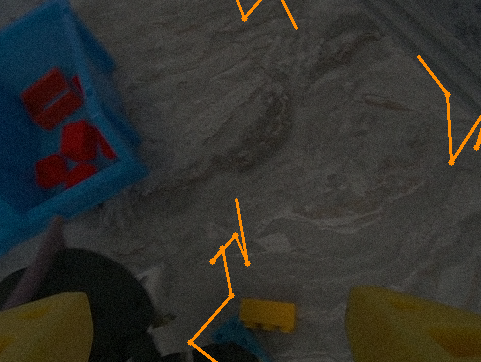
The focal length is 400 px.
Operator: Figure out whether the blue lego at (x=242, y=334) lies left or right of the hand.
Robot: Right.
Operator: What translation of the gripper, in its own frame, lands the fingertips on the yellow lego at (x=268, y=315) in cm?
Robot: Right: 4.7cm / down: 19.7cm / forward: 18.2cm.
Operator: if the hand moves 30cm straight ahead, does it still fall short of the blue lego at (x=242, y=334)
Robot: No.
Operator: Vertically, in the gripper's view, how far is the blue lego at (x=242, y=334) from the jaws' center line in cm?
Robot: Down: 22.2cm.
